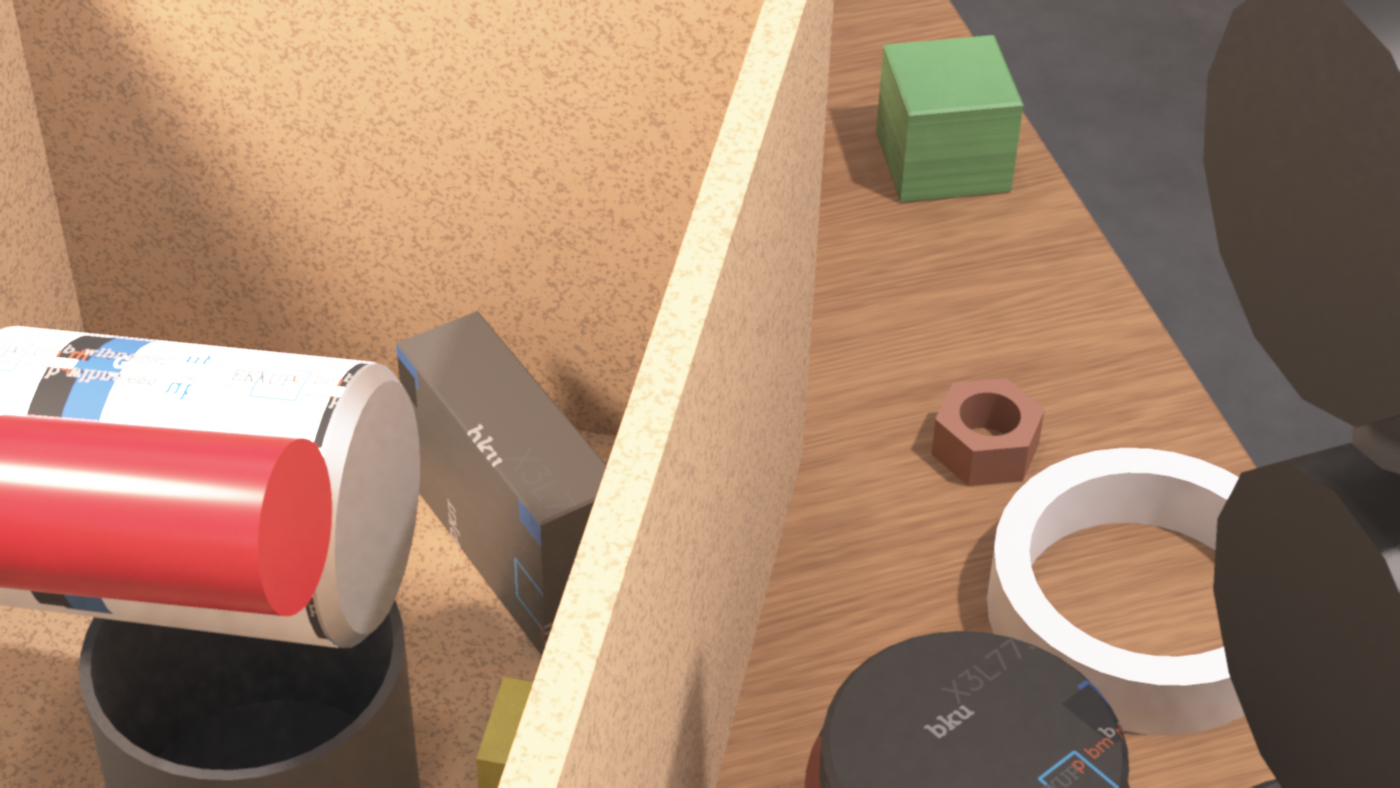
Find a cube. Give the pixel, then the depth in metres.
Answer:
(948,118), 0.892 metres

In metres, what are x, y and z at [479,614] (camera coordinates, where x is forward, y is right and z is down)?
(0.768, -0.069, 0.069)

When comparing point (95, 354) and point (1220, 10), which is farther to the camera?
point (1220, 10)

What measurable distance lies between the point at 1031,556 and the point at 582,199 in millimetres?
183

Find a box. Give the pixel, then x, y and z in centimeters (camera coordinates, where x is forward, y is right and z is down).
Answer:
(500, 466), at (72.7, -5.9, 2.1)

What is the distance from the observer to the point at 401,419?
0.648 metres

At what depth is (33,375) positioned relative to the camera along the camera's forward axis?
2.057 feet

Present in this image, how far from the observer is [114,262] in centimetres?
81.8

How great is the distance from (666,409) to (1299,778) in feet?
0.560

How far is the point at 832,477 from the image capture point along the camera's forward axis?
2.680 ft

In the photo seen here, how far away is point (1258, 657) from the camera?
568 millimetres

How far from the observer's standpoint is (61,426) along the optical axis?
1.911 ft

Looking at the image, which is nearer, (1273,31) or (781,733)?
(1273,31)

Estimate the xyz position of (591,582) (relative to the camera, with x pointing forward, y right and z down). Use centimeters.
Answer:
(49.2, -2.2, 3.8)

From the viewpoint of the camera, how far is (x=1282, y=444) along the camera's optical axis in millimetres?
1936

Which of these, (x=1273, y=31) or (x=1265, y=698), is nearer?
(x=1273, y=31)

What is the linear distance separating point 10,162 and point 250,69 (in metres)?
0.084

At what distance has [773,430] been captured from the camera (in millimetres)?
724

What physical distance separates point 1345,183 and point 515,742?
0.195 m
